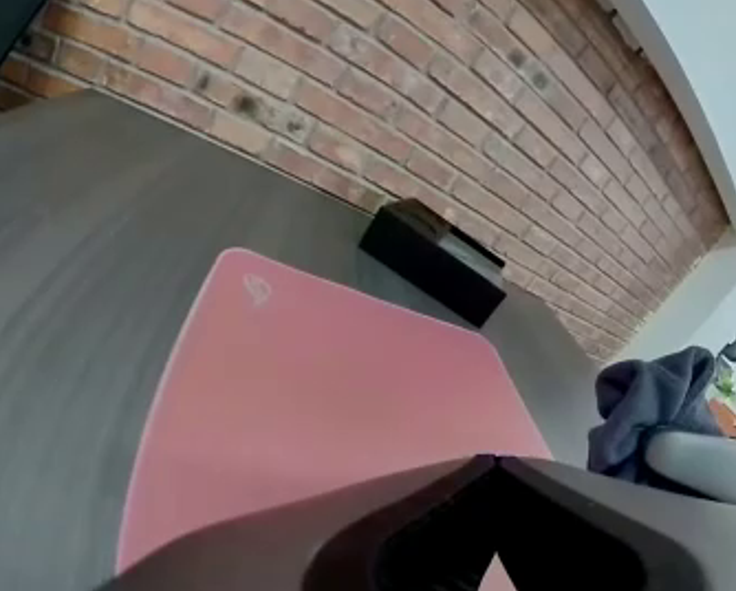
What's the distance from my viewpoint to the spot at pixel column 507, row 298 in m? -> 0.752m
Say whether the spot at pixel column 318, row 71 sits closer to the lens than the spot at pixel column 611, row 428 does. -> No
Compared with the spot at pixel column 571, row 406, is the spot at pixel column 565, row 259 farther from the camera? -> Yes
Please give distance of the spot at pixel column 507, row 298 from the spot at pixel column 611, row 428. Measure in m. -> 0.665m
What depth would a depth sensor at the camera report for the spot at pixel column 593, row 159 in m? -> 0.666m
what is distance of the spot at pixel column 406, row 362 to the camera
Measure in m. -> 0.379m
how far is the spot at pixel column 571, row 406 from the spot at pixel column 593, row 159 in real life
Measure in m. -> 0.624m
